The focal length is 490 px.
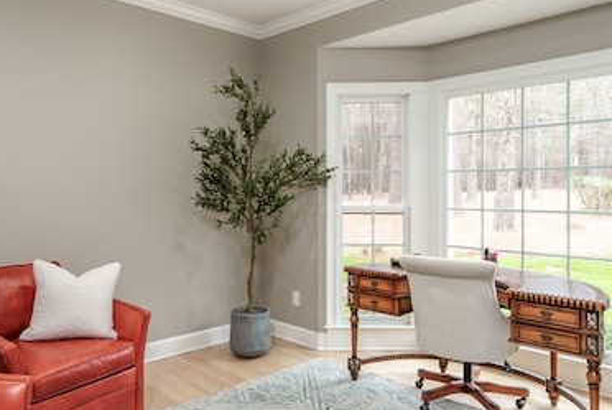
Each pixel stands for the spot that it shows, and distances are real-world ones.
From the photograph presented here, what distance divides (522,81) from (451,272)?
169cm

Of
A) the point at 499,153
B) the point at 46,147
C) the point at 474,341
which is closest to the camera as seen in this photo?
the point at 474,341

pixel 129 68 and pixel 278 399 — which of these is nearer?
pixel 278 399

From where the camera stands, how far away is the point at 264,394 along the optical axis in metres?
3.09

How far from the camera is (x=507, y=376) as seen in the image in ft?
11.4

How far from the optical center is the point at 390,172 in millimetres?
4065

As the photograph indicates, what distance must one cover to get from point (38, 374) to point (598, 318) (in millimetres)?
2601

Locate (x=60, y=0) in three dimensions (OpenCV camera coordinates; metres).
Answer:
(-1.66, -1.37, 3.20)

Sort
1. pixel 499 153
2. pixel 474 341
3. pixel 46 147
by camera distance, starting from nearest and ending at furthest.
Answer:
pixel 474 341 → pixel 46 147 → pixel 499 153

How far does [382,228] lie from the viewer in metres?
4.08

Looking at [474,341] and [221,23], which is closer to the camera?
[474,341]

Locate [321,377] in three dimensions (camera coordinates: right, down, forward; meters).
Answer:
(0.10, 1.19, 3.37)

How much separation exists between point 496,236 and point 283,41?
7.78ft

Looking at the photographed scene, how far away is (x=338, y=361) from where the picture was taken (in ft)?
12.2

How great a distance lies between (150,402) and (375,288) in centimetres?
158

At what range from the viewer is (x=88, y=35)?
3.33m

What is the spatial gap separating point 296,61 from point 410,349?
2.55m

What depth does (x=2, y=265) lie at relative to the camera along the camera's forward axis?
297 centimetres

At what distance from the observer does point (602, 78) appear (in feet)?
10.6

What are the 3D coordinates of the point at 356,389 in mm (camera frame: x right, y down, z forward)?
(319, 1195, 3196)

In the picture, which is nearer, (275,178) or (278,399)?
(278,399)

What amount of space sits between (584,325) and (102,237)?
118 inches

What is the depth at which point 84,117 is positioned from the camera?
10.9 ft
